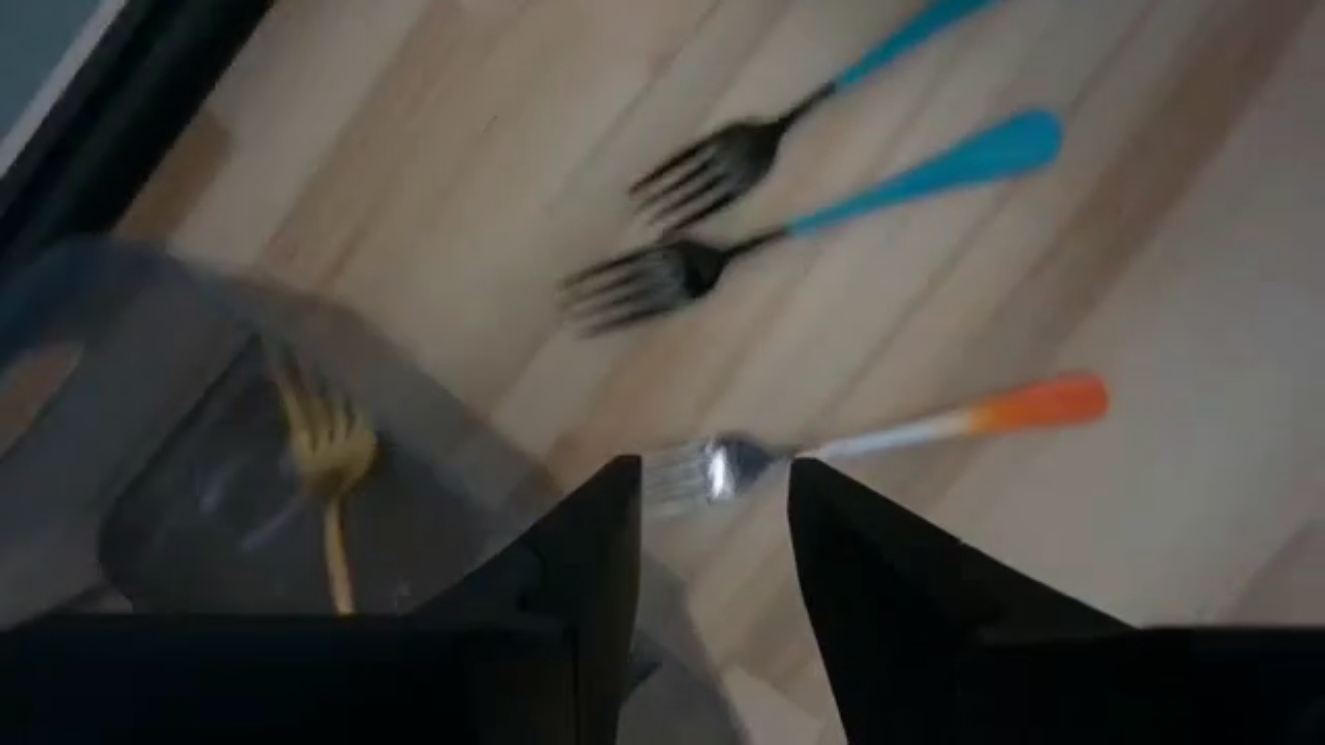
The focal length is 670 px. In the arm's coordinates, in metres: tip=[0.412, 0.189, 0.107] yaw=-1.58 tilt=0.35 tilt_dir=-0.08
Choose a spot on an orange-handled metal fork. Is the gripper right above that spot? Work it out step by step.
Orange-handled metal fork: pixel (889, 433)
Going straight down, the gripper lands at: (690, 437)
Gap right in the picture ≈ 0.066 m
Gap up in the picture ≈ 0.002 m
Picture right, in the arm's axes = (cos(yaw), sin(yaw)) = (cos(-1.58), sin(-1.58)) = (-0.009, -1.000)
Picture up, in the arm's axes = (-sin(yaw), cos(yaw)) = (1.000, -0.009)
Move = gap right × picture right + gap up × picture up = 0.066 × (-0.009, -1.000) + 0.002 × (1.000, -0.009) = (0.001, -0.066) m
Target = tip + move = (0.412, 0.189) + (0.001, -0.066) = (0.413, 0.123) m
Length of the move = √(0.001² + (-0.066)²) = 0.066 m
Lined up (within 0.02 m)? 0.066 ≥ 0.02, so no
